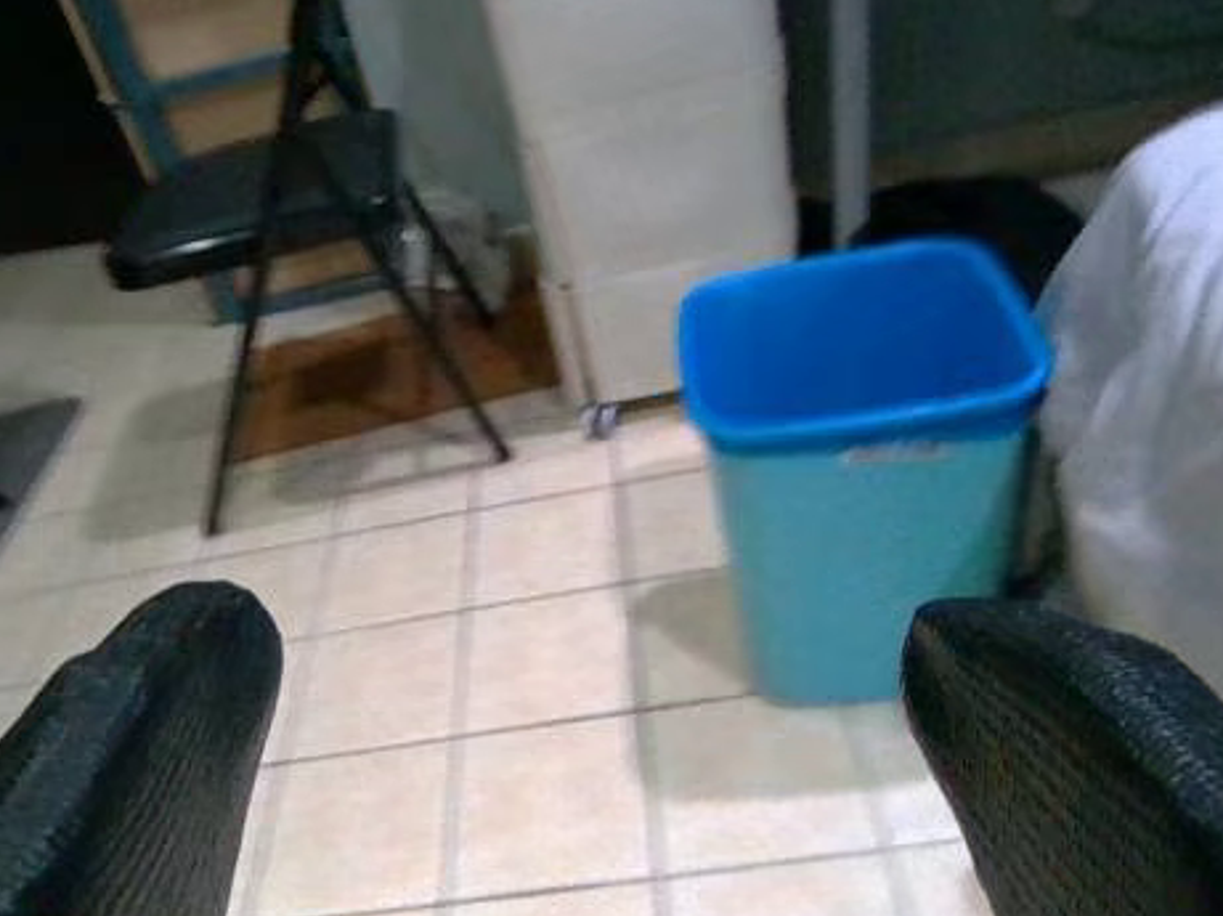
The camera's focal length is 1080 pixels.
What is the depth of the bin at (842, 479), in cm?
80.4
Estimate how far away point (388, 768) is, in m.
1.098
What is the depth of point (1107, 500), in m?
0.656
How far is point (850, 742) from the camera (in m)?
0.975
